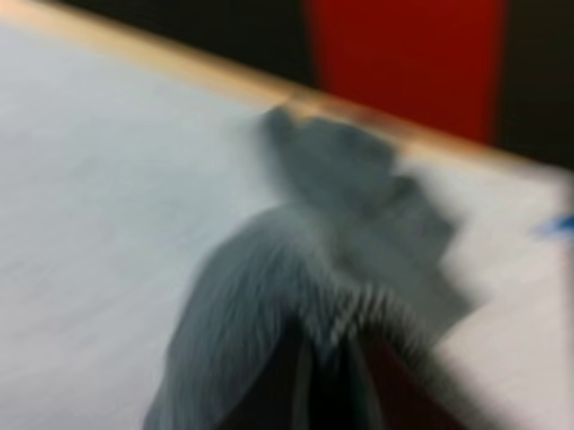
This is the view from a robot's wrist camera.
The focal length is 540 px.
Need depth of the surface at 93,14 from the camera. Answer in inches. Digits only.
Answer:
23.3
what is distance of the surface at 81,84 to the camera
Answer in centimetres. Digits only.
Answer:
53.9
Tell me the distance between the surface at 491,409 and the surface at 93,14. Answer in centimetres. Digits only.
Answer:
55.5
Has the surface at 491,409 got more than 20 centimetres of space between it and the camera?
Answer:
Yep
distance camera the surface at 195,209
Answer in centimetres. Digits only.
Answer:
50.3
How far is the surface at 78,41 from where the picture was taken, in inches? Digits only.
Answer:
22.1
